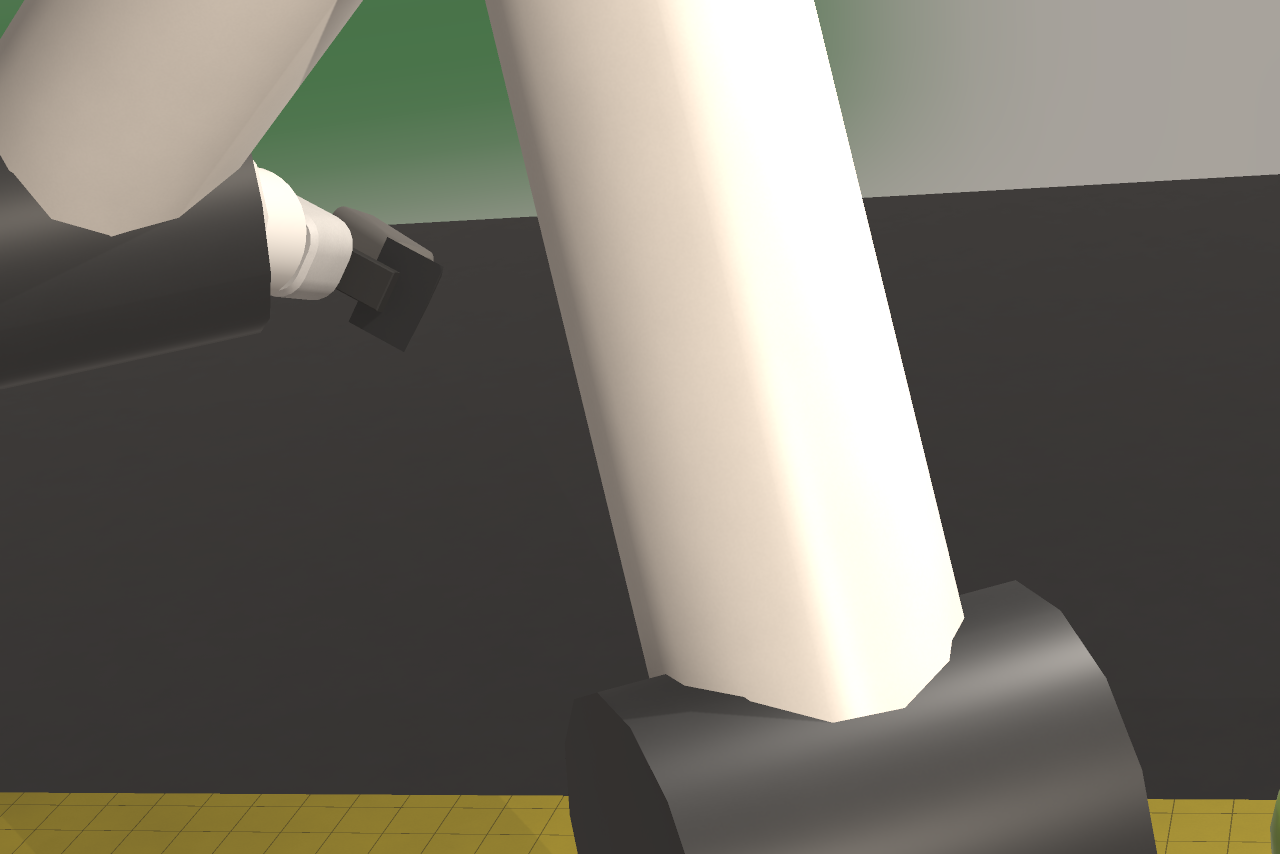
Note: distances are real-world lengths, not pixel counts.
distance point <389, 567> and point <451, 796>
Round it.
2.8 m
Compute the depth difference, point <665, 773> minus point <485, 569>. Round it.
-3.3 m
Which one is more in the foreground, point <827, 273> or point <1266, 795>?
point <827, 273>
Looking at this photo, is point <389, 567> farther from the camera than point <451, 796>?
yes
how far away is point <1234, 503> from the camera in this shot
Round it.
3.8 m
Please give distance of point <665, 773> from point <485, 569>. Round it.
3.3 m
